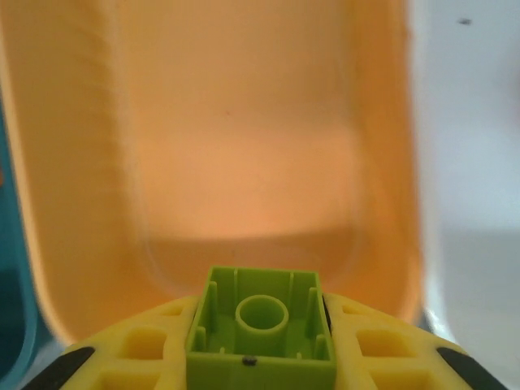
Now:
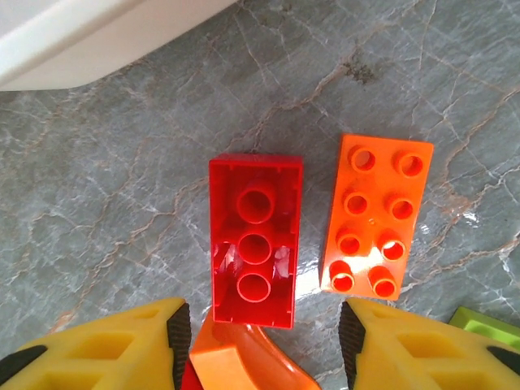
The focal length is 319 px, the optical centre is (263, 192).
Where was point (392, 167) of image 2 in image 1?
out of view
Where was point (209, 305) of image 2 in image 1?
out of view
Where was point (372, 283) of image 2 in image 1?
out of view
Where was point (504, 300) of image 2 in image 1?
out of view
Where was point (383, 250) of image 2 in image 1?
out of view
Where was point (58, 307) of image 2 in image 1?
out of view
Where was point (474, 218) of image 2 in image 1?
out of view
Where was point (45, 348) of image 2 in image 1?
on the gripper
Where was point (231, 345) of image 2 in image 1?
out of view
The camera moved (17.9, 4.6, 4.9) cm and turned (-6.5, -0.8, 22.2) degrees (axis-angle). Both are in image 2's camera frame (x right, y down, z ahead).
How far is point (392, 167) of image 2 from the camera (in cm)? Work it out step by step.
Match in image 1: out of view, so can't triangulate
Depth by eye ≈ 11.2 cm
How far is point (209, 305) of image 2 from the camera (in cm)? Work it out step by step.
Match in image 1: out of view, so can't triangulate
Depth by eye ≈ 14.9 cm
